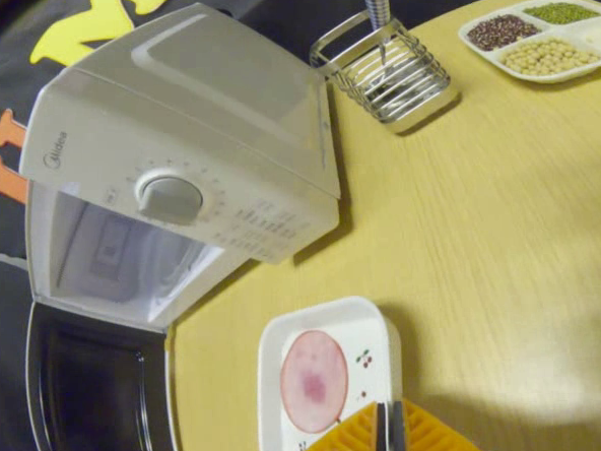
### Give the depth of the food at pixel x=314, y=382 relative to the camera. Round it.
18 centimetres.

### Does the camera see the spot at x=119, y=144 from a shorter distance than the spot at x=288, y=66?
Yep.

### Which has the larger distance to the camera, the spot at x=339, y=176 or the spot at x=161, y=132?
The spot at x=339, y=176.

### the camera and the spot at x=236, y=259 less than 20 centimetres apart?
Nope.

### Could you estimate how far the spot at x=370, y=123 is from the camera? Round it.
30 centimetres.

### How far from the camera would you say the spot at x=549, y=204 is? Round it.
14 centimetres.

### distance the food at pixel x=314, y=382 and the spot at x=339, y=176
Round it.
20 centimetres.

